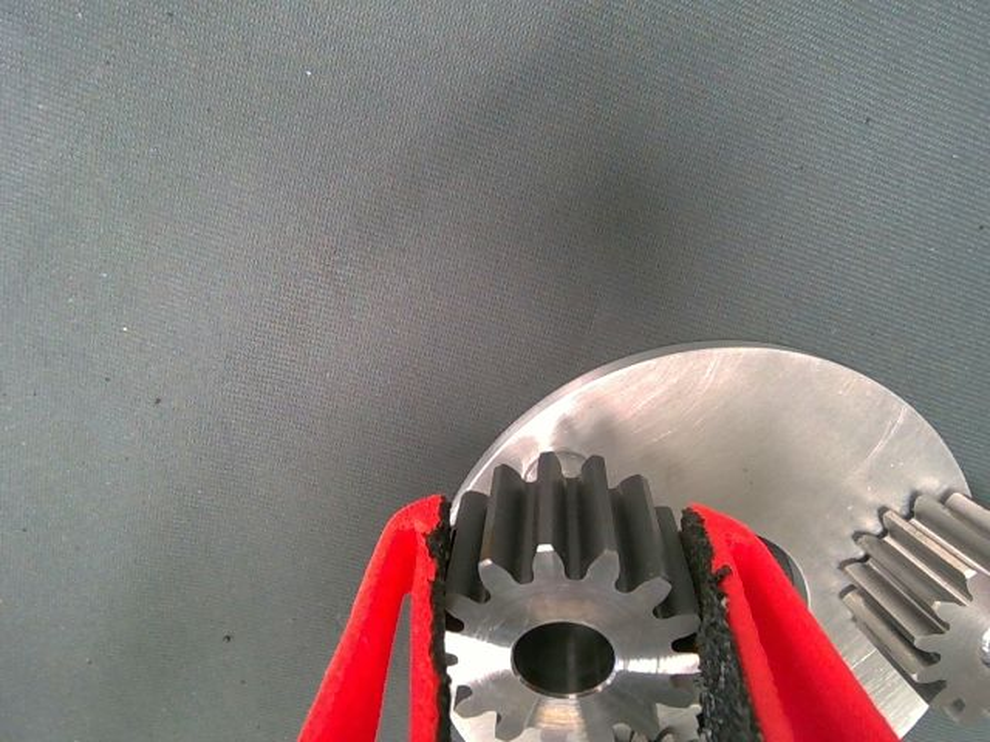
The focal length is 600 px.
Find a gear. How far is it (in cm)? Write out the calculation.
Pixel: (919, 595)
Endpoints: (916, 500), (916, 688)
Span in pixels = 688 - 500 = 188 px
Real span: about 4.0 cm
Depth = focal length * real span / span in pixels = 600 * 4.0 / 188 = 12.8 cm
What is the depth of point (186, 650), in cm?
14.7
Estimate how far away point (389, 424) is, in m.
0.133
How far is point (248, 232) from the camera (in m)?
0.121
